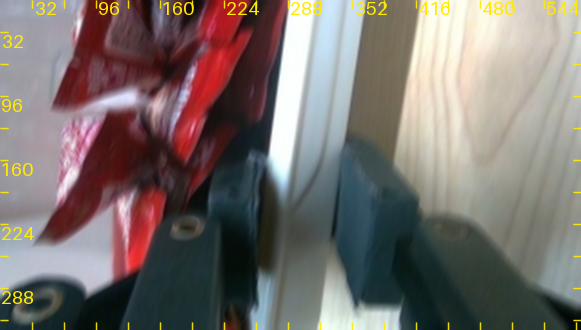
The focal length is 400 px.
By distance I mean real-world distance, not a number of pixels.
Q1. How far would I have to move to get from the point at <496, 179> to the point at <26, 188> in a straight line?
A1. Close to 17.8 centimetres.

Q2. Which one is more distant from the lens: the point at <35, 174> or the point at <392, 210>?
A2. That would be the point at <35, 174>.

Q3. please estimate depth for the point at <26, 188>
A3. 16.4 centimetres from the camera.

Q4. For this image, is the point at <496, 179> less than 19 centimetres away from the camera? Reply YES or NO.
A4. YES

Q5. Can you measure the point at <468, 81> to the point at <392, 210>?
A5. Estimated: 5.7 centimetres.

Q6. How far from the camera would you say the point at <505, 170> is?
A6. 10.3 centimetres, roughly.

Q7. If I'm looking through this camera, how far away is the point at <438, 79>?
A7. About 11.8 centimetres from the camera.

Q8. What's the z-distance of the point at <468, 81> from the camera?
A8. That's 11.1 centimetres.

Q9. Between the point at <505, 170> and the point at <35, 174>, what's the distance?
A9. About 17.8 centimetres apart.

